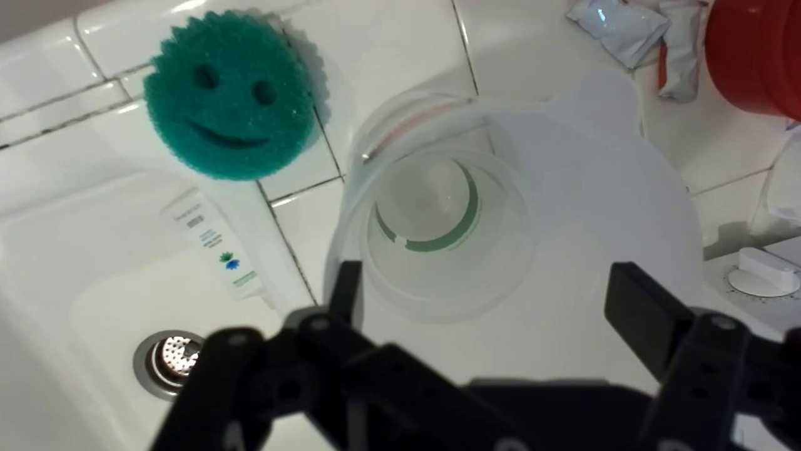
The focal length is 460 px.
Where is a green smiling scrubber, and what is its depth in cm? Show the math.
Location: (226, 86)
Edges: (162, 140), (294, 55)
Span in pixels = √((294 − 162)² + (140 − 55)²) = 157 px
Physical span ≈ 9.2 cm
Distance from the camera = focal length × physical span / span in pixels = 460 × 9.2 / 157 = 27.0 cm
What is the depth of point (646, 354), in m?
0.135
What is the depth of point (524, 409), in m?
0.088
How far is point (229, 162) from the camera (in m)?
0.279
